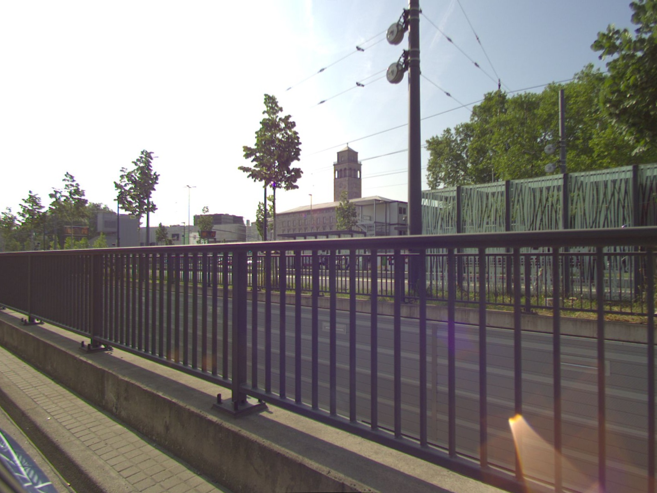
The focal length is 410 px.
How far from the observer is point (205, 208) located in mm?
45325

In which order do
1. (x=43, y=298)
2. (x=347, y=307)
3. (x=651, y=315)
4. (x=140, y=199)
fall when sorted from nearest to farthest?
1. (x=43, y=298)
2. (x=651, y=315)
3. (x=347, y=307)
4. (x=140, y=199)

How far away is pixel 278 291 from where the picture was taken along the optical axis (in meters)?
12.5

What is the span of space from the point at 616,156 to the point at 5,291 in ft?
118

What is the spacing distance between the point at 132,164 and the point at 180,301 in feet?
29.5

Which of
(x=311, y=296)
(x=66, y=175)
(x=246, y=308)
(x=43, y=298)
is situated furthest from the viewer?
(x=66, y=175)

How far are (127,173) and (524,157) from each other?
108 ft

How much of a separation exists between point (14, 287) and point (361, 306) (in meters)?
6.14

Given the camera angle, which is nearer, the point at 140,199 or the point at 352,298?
the point at 352,298

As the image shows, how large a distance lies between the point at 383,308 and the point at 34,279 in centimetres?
595

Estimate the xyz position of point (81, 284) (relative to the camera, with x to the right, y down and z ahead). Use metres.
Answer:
(-2.61, 0.39, 4.37)

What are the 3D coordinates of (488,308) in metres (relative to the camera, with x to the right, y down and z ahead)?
(2.85, 1.07, 7.23)

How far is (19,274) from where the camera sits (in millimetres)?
6242

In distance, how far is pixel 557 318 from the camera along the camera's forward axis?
20.8 ft

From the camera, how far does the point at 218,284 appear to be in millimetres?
13032

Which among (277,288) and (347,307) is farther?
(277,288)

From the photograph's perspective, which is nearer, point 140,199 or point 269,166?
point 269,166

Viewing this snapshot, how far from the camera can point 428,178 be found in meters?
54.3

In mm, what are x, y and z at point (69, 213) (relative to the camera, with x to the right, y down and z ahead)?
(-16650, -2056, 26629)

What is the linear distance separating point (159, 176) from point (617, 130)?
1922 cm

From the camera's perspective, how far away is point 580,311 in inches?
256

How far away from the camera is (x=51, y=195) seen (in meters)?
25.6

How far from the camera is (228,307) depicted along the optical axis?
1224cm
